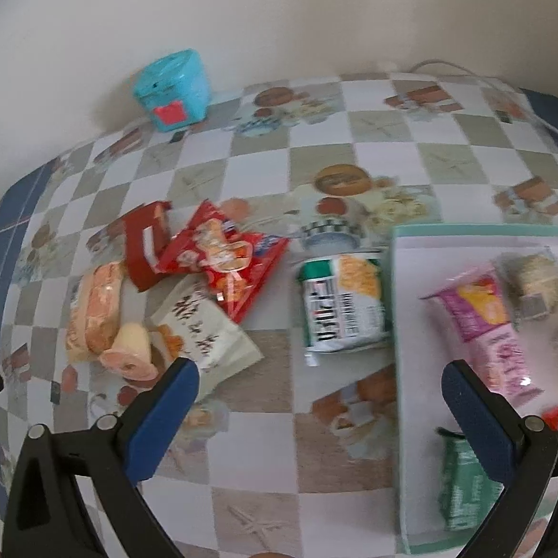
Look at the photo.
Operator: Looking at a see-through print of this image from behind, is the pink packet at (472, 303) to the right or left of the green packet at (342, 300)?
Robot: left
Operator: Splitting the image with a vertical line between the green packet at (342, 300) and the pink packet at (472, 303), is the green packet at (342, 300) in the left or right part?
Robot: left
